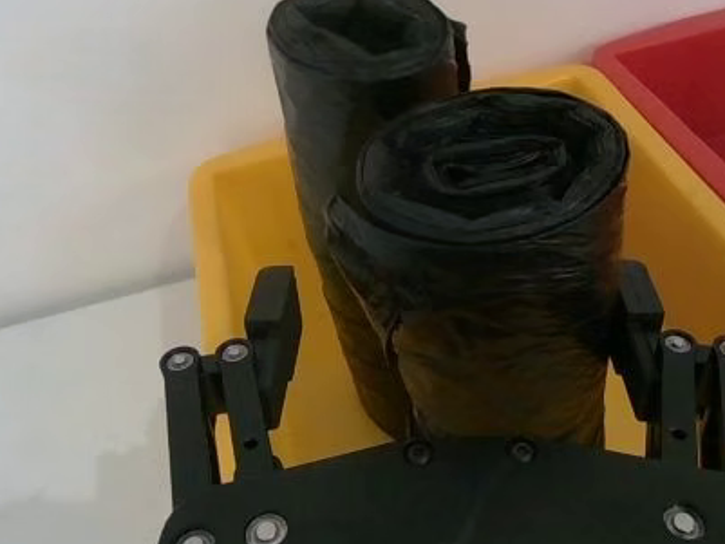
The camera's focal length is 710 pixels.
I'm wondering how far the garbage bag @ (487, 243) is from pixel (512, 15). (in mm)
about 200 mm
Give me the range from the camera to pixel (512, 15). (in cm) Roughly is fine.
about 29 cm
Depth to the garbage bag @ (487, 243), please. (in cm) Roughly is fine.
about 13 cm
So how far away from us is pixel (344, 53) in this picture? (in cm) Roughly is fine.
about 16 cm
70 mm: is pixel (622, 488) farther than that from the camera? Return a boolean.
true
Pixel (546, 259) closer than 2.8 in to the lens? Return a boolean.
false
